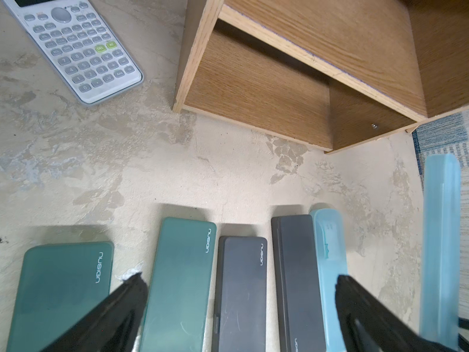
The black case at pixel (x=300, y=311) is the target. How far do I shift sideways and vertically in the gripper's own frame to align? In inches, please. right 3.3 in and down 8.3 in
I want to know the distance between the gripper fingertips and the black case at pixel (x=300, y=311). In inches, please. 9.9 in
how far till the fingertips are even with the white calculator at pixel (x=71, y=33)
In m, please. 0.214 m
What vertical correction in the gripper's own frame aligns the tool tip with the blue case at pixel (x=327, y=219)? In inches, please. down 5.8 in
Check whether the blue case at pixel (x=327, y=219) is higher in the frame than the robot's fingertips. yes
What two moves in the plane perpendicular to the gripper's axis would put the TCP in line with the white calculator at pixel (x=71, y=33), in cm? left 20.1 cm and up 11.9 cm
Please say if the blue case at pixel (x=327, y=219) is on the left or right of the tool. right
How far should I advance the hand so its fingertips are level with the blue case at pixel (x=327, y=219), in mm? 222 mm
